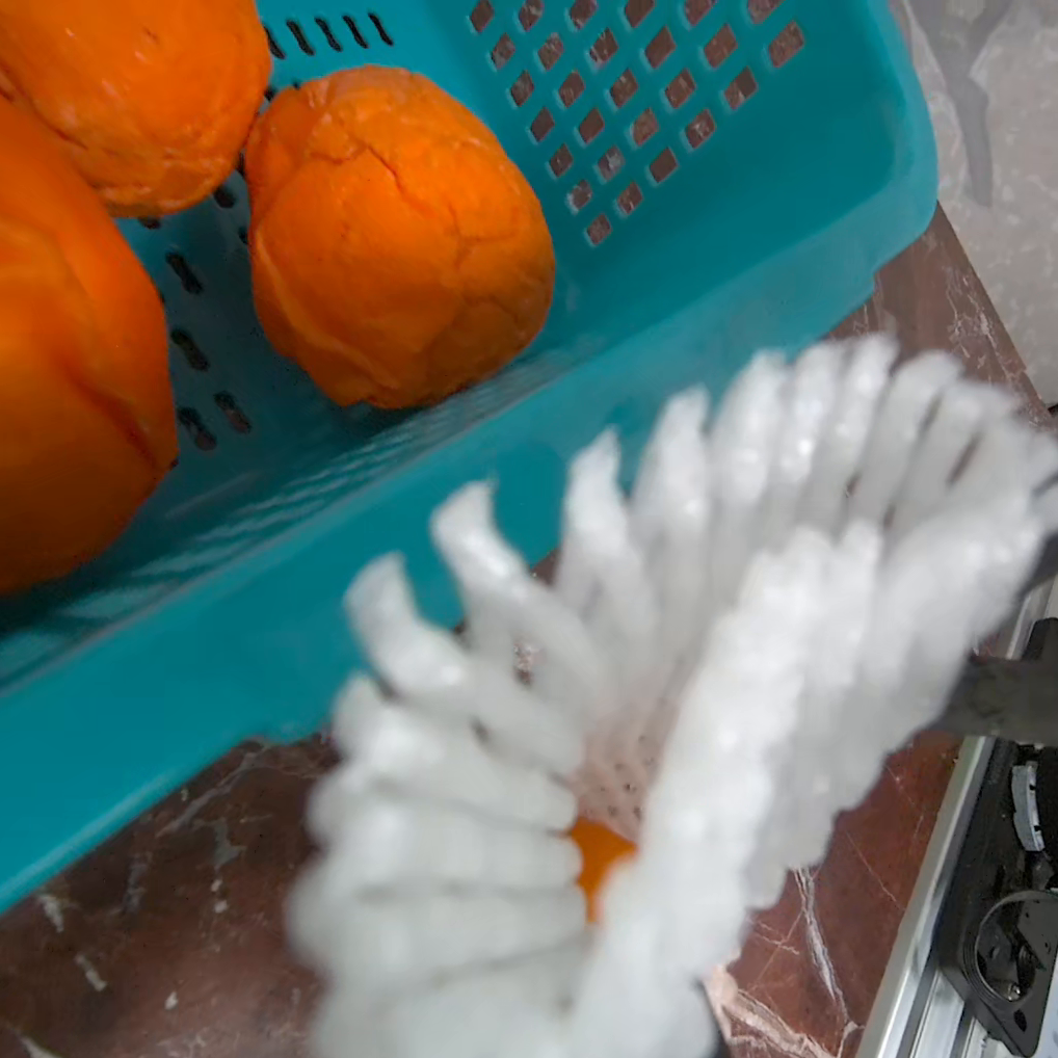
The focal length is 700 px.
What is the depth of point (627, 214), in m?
0.204
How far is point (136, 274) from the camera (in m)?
0.106
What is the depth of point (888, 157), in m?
0.162
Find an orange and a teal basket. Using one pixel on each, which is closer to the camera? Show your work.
Orange: at (397, 226), depth ≈ 12.9 cm
Teal basket: at (675, 91), depth ≈ 18.7 cm
Comparison: 12.9 < 18.7
Closer to the camera: orange
